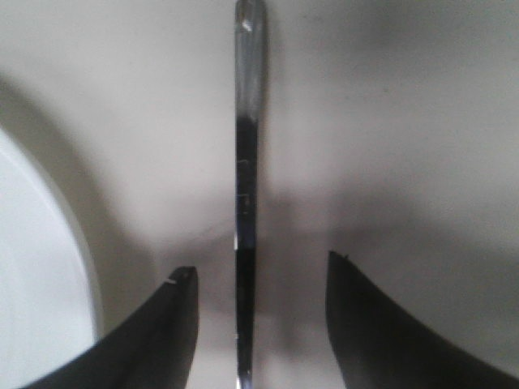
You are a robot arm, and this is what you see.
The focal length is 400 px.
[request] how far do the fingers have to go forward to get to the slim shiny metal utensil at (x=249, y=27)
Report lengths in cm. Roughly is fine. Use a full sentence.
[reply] The approach-axis offset between the TCP and the slim shiny metal utensil at (x=249, y=27) is 4 centimetres.
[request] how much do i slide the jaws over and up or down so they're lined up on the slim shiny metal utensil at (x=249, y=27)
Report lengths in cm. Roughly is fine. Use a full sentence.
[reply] To center the slim shiny metal utensil at (x=249, y=27) on the tool axis, the gripper moves 1 centimetre to the left and 7 centimetres up.
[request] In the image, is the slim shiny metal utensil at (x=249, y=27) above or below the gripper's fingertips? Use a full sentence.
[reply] The slim shiny metal utensil at (x=249, y=27) appears above the gripper's fingertips in the image.
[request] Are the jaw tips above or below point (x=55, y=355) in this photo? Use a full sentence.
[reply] In the photo, the jaw tips are above point (x=55, y=355).
